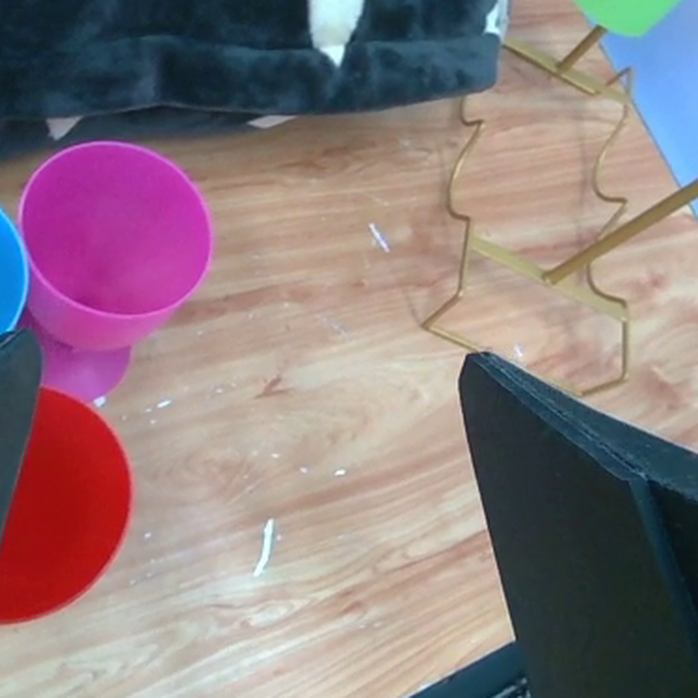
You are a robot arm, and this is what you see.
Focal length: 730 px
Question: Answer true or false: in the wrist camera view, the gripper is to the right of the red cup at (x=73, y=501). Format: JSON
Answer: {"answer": "true"}

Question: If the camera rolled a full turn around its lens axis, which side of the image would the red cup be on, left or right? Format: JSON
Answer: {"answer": "left"}

